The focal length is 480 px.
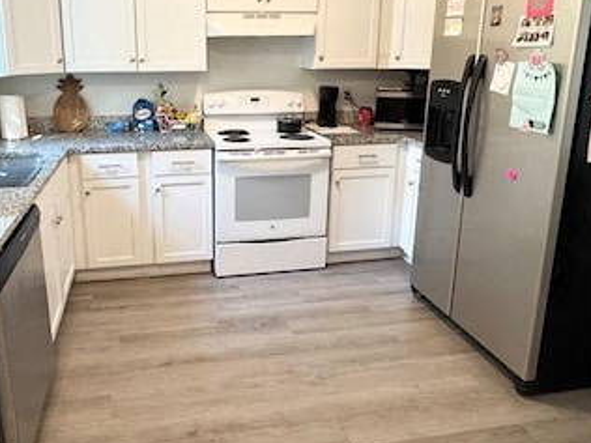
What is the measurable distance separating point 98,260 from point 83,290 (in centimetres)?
20

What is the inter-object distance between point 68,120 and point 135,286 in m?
1.22

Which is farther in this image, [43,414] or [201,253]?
[201,253]

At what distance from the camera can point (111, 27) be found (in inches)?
108

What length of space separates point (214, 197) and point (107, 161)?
69 centimetres

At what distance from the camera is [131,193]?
111 inches

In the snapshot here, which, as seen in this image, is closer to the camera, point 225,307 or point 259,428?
point 259,428

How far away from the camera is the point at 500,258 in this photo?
235 cm

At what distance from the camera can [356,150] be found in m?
3.15

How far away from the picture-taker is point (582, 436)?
7.17 ft

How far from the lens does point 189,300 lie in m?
2.87

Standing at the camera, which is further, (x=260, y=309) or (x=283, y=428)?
(x=260, y=309)

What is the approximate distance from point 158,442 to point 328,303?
132 centimetres

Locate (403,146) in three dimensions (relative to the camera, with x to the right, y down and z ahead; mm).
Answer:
(672, -517, 3244)

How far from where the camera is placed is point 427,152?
9.19ft

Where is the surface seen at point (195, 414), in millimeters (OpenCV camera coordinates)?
(-436, 776, 2068)

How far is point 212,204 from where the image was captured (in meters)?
3.00

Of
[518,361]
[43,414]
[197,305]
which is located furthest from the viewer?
[197,305]

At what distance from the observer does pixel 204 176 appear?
9.58 feet

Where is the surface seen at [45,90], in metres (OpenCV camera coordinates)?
(-1.73, -0.90, 2.98)

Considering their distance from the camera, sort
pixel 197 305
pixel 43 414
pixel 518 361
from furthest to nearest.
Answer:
1. pixel 197 305
2. pixel 518 361
3. pixel 43 414

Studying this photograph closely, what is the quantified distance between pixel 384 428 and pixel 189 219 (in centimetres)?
157

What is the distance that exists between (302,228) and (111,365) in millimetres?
1435
